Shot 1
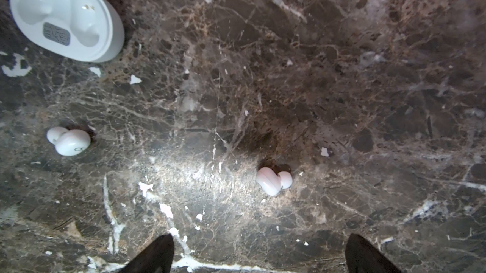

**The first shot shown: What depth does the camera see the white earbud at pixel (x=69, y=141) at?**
0.131 meters

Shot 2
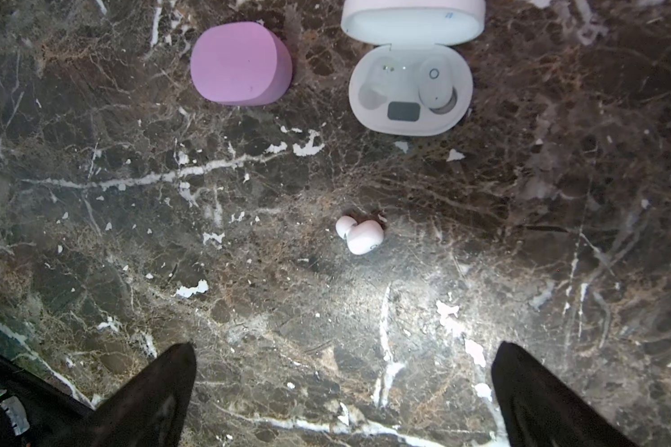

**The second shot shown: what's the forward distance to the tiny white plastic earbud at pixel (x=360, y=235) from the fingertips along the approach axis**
0.076 meters

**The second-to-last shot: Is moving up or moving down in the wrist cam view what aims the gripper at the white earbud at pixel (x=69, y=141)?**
up

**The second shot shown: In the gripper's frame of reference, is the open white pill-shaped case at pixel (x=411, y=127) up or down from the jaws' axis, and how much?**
0.045 meters up

